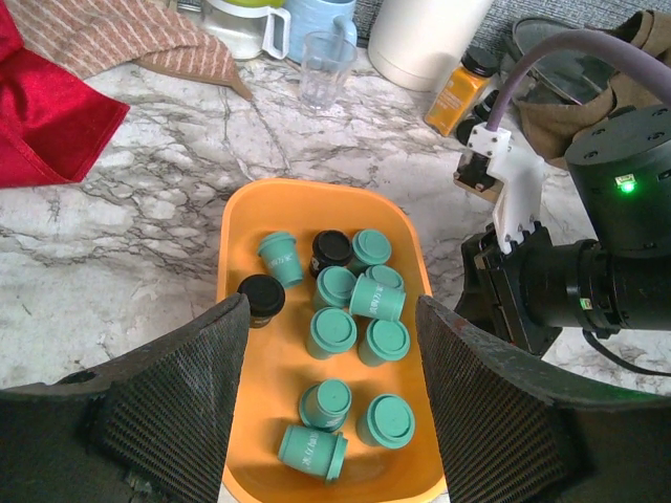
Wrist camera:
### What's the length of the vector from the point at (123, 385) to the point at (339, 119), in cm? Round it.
about 48 centimeters

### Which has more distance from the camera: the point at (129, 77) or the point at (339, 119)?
the point at (339, 119)

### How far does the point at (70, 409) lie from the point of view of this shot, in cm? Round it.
about 5 centimeters

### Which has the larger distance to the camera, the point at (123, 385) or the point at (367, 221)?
the point at (367, 221)

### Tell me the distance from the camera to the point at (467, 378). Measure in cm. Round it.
about 9 centimeters

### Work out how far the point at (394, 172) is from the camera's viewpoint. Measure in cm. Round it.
about 49 centimeters

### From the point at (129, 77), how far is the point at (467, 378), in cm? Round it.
about 49 centimeters

